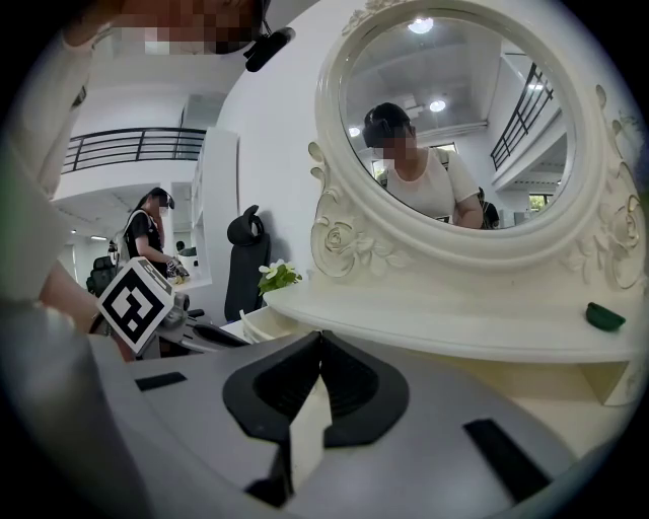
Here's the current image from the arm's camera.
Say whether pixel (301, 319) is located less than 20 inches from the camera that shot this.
Yes.
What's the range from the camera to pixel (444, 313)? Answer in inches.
6.7 inches.
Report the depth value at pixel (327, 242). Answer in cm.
31.2 centimeters.
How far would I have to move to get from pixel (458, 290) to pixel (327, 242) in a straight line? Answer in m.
0.246 meters.
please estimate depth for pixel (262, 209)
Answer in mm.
738 millimeters.
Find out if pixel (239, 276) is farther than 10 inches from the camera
Yes.
